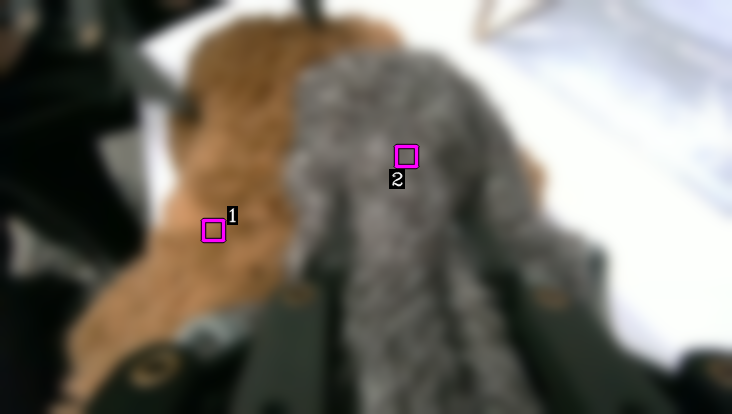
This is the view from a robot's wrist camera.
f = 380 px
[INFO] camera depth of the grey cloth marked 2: 8.6cm.
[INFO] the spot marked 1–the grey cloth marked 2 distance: 8.5cm.
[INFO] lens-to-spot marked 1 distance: 13.7cm.
